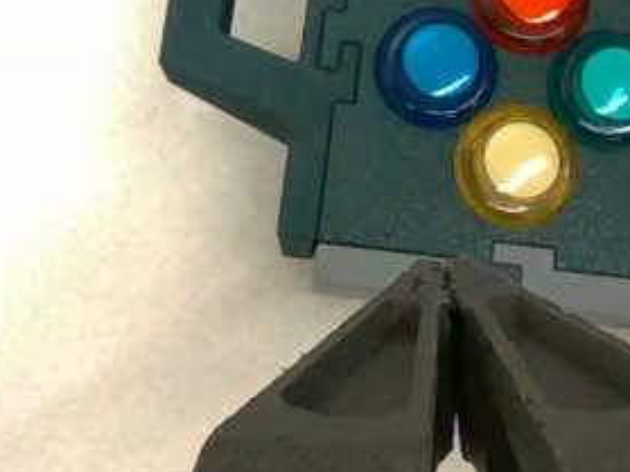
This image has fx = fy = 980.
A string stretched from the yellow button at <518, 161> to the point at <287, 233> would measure 6.2 centimeters.
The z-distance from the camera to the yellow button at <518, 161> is 24.8 centimeters.
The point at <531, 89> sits 25.8 centimeters from the camera.
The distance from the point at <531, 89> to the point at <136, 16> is 15.4 centimeters.
